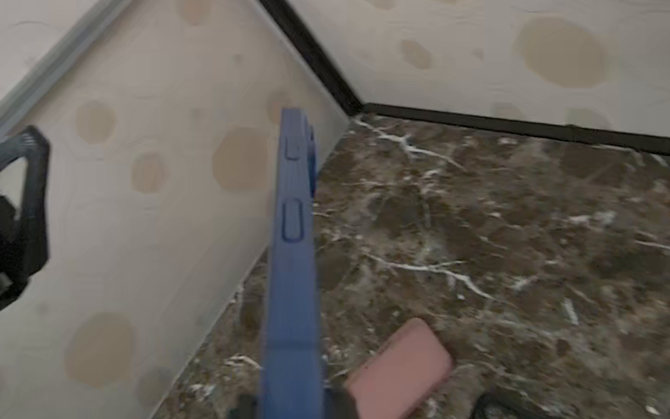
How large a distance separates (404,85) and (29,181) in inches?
28.11

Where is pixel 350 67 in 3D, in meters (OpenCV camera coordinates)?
(0.026, -0.234, 0.972)

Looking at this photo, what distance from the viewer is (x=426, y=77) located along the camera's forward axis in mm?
861

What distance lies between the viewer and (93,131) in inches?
30.89

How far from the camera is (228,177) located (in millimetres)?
939

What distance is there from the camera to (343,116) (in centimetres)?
106.5

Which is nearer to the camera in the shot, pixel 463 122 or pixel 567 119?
pixel 567 119

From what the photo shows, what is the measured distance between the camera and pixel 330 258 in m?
0.84

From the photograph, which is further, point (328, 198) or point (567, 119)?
point (328, 198)

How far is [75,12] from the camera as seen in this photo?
73.2 centimetres

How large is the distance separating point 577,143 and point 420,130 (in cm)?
23.9

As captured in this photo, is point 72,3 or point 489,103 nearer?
point 72,3

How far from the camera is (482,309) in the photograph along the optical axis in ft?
2.16

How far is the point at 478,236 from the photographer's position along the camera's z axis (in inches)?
27.97

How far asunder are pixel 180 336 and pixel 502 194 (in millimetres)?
542

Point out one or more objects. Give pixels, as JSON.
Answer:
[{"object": "phone", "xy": [291, 252]}]

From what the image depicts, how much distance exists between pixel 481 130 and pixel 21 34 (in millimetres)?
633

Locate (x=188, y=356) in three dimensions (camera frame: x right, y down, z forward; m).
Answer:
(-0.239, 0.214, 0.959)
